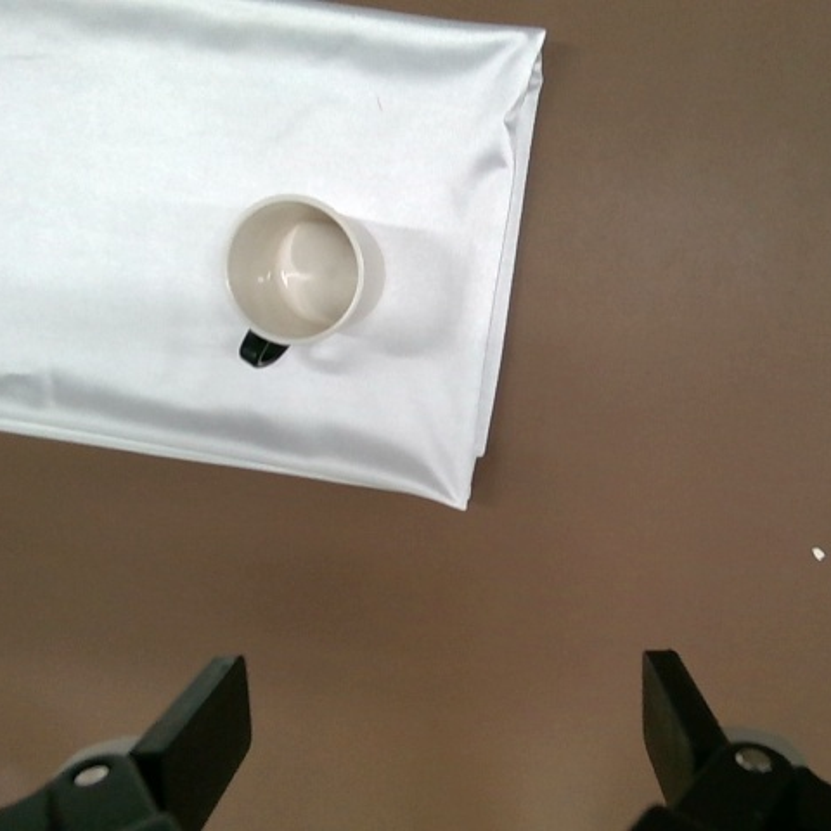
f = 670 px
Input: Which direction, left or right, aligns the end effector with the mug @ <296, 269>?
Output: Left.
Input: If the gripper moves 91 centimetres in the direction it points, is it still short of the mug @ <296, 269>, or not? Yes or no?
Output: No.
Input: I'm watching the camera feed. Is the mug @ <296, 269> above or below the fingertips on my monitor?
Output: Above.
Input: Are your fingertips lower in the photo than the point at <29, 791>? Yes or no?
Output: No.
